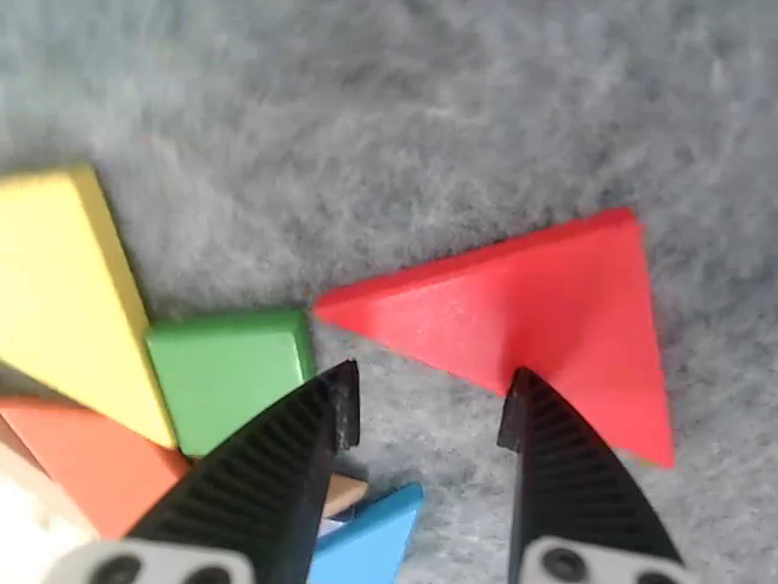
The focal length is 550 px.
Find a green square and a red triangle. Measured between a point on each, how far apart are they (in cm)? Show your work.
Green square: pixel (225, 370), depth ≈ 12.5 cm
Red triangle: pixel (535, 315), depth ≈ 11.6 cm
Gap across the image ≈ 6.9 cm
Depth gap = 12.5 − 11.6 = 0.9 cm
Straight-line distance = √(gap across the image² + depth gap²) = √(6.9² + 0.9²) = 7.0 cm
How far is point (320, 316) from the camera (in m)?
0.120
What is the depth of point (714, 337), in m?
0.121
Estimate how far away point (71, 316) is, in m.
0.120
